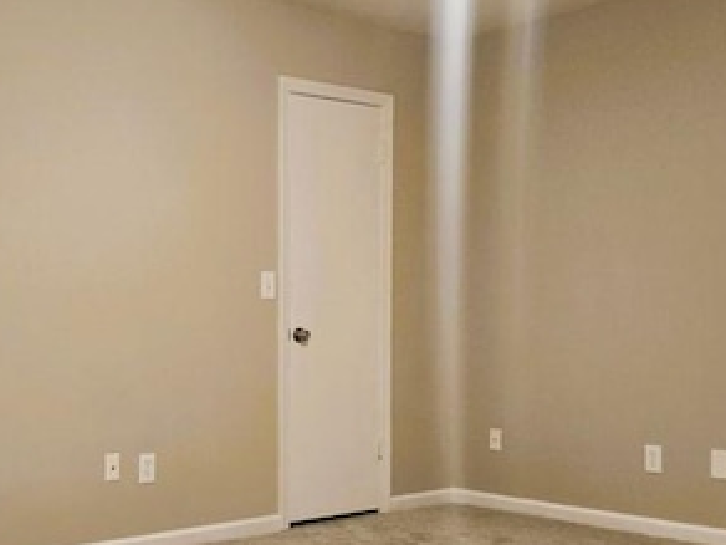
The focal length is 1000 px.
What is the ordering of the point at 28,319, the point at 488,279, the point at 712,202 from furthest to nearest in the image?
1. the point at 488,279
2. the point at 712,202
3. the point at 28,319

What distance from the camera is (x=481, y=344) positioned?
5.44 metres

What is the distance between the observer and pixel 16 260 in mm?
3846

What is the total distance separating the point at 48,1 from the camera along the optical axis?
13.1ft

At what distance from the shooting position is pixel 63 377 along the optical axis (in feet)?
13.0

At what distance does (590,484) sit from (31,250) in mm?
2881

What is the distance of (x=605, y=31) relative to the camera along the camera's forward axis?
5.05 metres

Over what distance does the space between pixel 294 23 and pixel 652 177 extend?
183 centimetres

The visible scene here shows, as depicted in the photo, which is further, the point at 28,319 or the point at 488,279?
the point at 488,279

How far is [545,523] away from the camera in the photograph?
489cm

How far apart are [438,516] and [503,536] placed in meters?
0.55

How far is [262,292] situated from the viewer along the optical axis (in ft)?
15.4

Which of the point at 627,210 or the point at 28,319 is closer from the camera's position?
the point at 28,319

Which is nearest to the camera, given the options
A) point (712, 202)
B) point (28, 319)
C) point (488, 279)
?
point (28, 319)

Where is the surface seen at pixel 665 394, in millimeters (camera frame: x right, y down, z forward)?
(1383, 572, 4717)

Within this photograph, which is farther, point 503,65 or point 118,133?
point 503,65

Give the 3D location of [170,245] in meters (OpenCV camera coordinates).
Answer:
(-0.85, -0.12, 4.35)

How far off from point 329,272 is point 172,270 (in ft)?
3.06

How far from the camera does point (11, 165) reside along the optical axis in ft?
12.6

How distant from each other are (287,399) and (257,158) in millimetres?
1150

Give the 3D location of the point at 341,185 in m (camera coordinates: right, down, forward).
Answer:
(-0.11, -0.43, 5.08)

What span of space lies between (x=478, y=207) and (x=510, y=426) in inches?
46.6

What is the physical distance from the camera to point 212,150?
4.53 m
